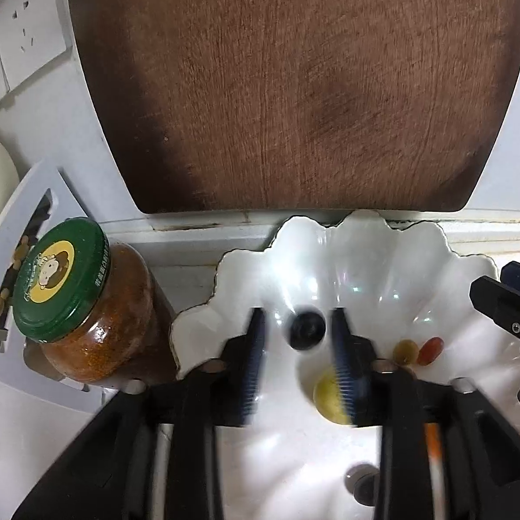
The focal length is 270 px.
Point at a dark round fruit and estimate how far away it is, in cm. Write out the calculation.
Pixel: (308, 329)
Endpoints: (306, 309), (306, 351)
Size in pixels = 351 - 309 = 42 px
Physical size ≈ 1.9 cm
Distance from the camera = focal length * physical size / size in pixels = 270 * 1.9 / 42 = 12.2 cm
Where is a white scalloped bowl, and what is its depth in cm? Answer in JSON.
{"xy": [389, 255], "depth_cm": 23.8}
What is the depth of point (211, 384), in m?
0.07
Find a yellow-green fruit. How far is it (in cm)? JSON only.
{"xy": [327, 394], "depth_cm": 16.0}
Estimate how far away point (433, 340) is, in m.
0.20
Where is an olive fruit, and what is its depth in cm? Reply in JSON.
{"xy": [404, 351], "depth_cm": 20.8}
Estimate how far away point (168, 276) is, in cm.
27.7
